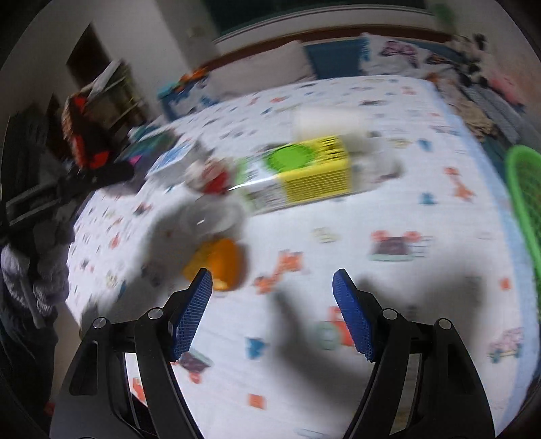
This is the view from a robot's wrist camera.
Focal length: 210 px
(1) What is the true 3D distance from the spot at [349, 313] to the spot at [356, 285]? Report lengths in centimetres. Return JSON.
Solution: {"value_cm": 6.0}
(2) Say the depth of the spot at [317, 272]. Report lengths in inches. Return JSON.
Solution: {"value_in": 6.3}
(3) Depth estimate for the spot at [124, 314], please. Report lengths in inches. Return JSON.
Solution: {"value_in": 7.5}
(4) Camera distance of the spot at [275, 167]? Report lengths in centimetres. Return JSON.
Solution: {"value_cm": 18.5}
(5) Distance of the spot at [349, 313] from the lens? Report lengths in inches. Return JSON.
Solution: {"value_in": 3.5}
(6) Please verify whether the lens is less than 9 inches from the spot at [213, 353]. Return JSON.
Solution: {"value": true}
